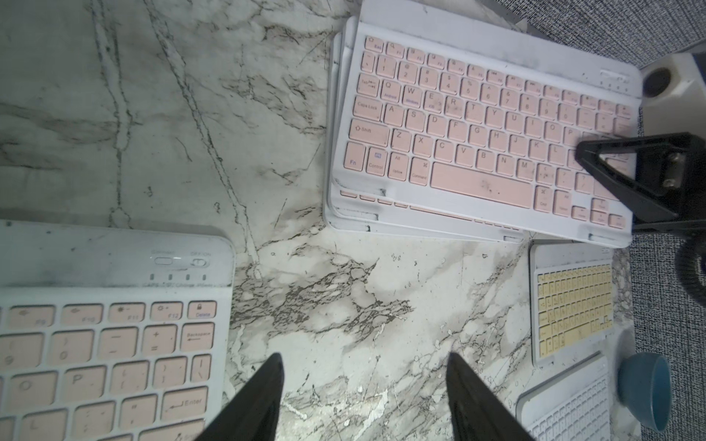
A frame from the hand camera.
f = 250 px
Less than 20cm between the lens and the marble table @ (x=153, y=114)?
yes
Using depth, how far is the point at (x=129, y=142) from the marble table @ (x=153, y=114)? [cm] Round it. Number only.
2
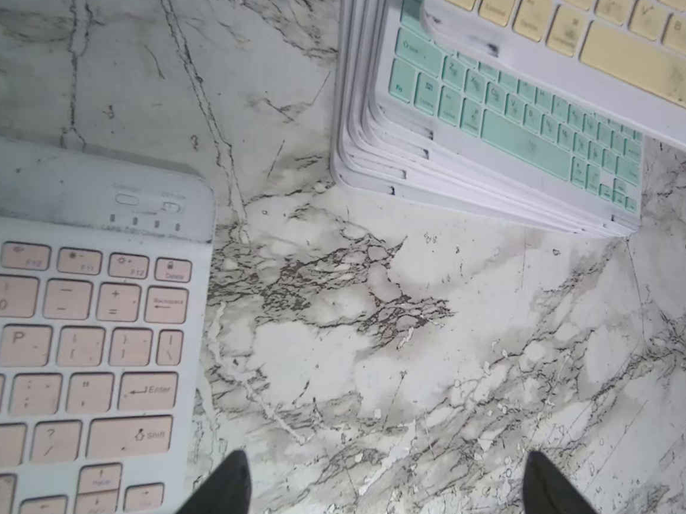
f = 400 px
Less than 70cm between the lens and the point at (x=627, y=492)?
yes
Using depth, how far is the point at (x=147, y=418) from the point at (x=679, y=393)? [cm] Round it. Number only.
46
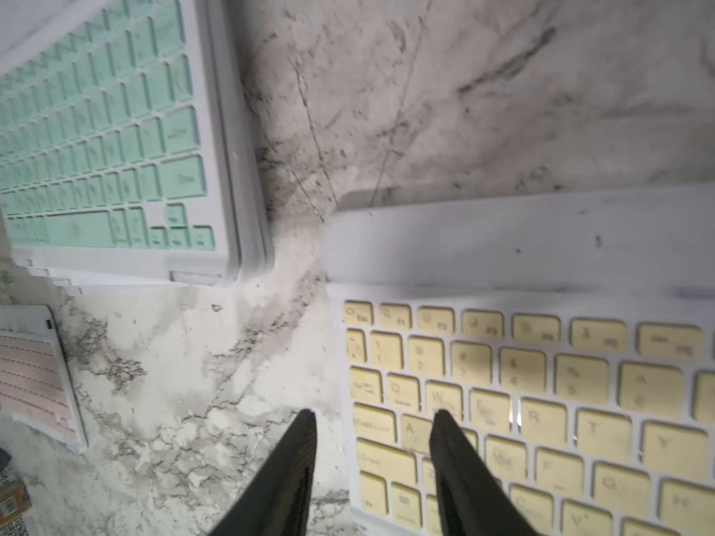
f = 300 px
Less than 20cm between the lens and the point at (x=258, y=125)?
yes
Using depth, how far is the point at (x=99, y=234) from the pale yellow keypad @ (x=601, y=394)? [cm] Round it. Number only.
24
